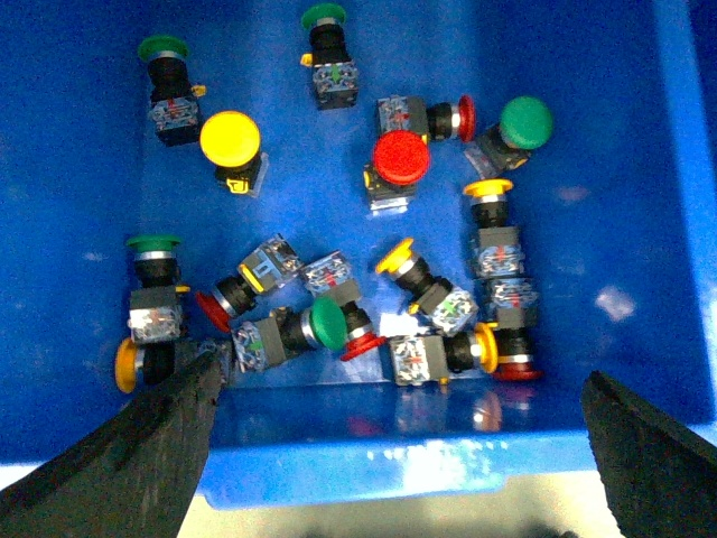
In the photo, the red button at x=402, y=157 is found to the right of the gripper.
Judging by eye, the red button at x=402, y=157 is 30 centimeters from the camera.
Aligning the TCP with the yellow button at x=230, y=137 requires a shift to the left.
In the pointing direction, the distance still to close between the jaws and the yellow button at x=230, y=137 is 22 centimeters.
